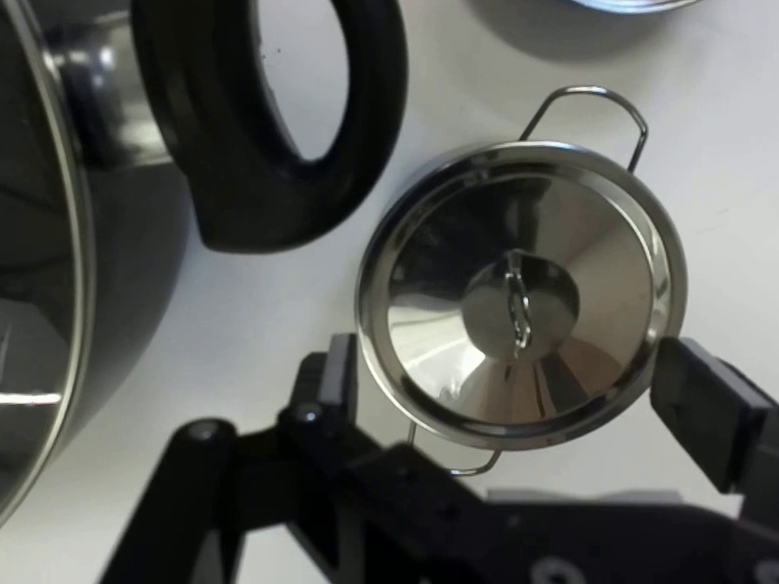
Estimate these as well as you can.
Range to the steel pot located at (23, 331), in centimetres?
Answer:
26.3 centimetres
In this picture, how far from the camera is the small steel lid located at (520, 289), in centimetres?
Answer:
17.9 centimetres
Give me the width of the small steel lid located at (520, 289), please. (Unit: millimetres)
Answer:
99 millimetres
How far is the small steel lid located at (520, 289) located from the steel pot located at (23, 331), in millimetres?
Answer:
219 millimetres
